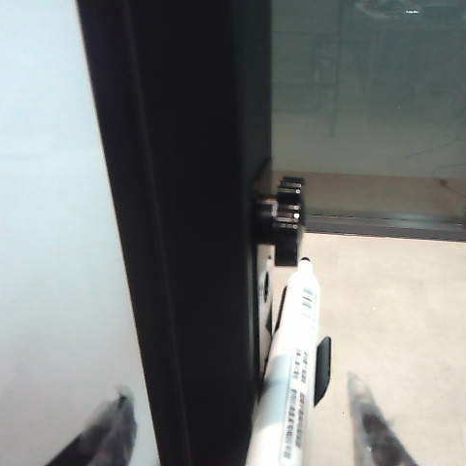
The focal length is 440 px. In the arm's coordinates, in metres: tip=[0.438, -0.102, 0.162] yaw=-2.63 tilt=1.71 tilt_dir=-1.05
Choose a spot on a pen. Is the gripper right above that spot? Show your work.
Pen: pixel (293, 360)
Where the gripper would land: (242, 446)
Error right in the picture ≈ 0.012 m
Error up in the picture ≈ 0.027 m
Picture right, in the arm's axes = (cos(yaw), sin(yaw)) = (cos(-2.63), sin(-2.63)) = (-0.872, -0.490)
Picture up, in the arm's axes = (-sin(yaw), cos(yaw)) = (0.490, -0.872)
Move = error right × picture right + error up × picture up = 0.012 × (-0.872, -0.490) + 0.027 × (0.490, -0.872) = (0.003, -0.029) m
Goal = tip + move = (0.438, -0.102) + (0.003, -0.029) = (0.441, -0.131) m
Length of the move = √(0.003² + (-0.029)²) = 0.029 m
Lined up (within 0.02 m)? 0.029 ≥ 0.02, so no
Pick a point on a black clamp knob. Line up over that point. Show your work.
Black clamp knob: pixel (283, 208)
Where the gripper would land: (242, 446)
Error right in the picture ≈ 0.008 m
Error up in the picture ≈ 0.020 m
Picture right, in the arm's axes = (cos(yaw), sin(yaw)) = (cos(-2.63), sin(-2.63)) = (-0.872, -0.490)
Picture up, in the arm's axes = (-sin(yaw), cos(yaw)) = (0.490, -0.872)
Move = error right × picture right + error up × picture up = 0.008 × (-0.872, -0.490) + 0.020 × (0.490, -0.872) = (0.003, -0.021) m
Goal = tip + move = (0.438, -0.102) + (0.003, -0.021) = (0.441, -0.123) m
Length of the move = √(0.003² + (-0.021)²) = 0.021 m
Lined up to begin with (within 0.02 m)? 0.021 ≥ 0.02, so no
